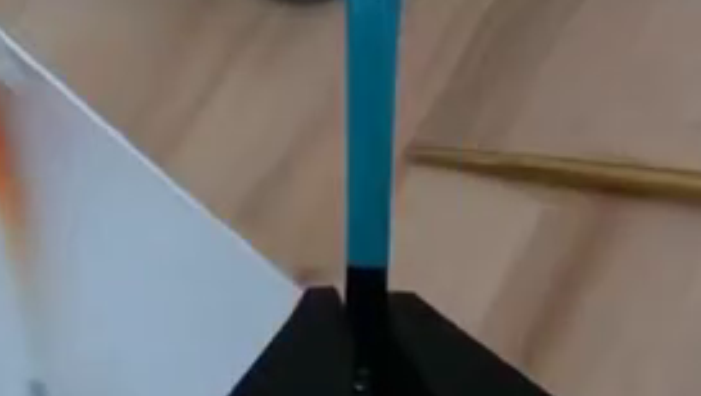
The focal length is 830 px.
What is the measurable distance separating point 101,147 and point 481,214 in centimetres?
12.6

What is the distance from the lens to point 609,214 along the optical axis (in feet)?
0.82

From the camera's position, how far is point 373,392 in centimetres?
9.8

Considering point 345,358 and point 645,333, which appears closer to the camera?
point 345,358

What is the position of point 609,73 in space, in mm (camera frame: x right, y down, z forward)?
(81, -39, 266)

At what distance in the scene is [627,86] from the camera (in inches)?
10.39

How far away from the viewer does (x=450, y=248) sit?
25.3cm

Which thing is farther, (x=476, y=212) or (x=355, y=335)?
(x=476, y=212)

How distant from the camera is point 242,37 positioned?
284mm

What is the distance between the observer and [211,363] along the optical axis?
0.809ft

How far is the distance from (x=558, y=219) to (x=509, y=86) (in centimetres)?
4.6

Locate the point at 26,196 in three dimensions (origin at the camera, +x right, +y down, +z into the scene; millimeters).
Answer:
(-108, 0, 271)

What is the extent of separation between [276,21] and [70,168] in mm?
86

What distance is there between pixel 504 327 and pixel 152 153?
0.411 feet

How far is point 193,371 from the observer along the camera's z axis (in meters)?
0.25

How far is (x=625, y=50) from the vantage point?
0.27 m

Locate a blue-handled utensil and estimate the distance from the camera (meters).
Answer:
(368, 9), 0.095 meters
